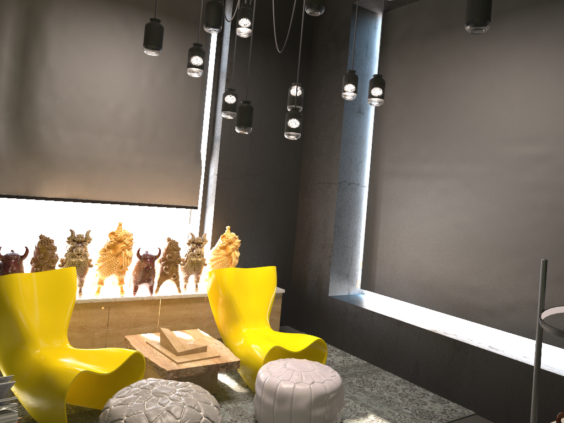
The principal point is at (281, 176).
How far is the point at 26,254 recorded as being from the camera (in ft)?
12.3

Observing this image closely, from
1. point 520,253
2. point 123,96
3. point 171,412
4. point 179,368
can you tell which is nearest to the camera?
point 171,412

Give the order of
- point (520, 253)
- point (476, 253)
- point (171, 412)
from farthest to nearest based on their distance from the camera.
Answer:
point (476, 253) > point (520, 253) > point (171, 412)

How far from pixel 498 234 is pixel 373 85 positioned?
173cm

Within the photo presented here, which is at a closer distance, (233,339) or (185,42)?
(233,339)

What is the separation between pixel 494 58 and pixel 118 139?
3.62 meters

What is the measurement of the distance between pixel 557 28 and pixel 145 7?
3.79 meters

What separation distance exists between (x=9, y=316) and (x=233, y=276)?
5.44 feet

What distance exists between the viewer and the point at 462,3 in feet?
15.3

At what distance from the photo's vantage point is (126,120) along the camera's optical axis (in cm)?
488

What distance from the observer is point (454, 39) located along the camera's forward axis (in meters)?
4.71

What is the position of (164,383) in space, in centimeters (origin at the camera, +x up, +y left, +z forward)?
(-121, 68, 285)

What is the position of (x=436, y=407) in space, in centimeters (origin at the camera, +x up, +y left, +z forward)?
(-178, -119, 376)

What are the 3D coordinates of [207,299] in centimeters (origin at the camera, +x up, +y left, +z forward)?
(-120, 73, 474)

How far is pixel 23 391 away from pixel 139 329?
4.71 feet

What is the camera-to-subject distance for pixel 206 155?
211 inches

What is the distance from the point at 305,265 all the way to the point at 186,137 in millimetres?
1964

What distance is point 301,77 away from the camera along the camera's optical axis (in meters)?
5.82

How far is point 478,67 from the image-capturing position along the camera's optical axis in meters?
4.47

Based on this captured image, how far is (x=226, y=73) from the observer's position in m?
5.26

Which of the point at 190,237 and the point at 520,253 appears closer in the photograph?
the point at 520,253

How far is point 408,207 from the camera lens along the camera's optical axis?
4.99m

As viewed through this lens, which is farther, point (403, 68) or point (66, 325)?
point (403, 68)
